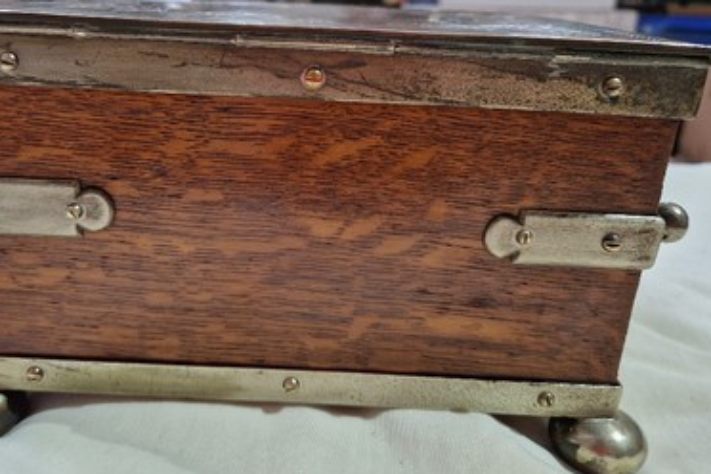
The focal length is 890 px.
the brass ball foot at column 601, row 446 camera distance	25.3 cm
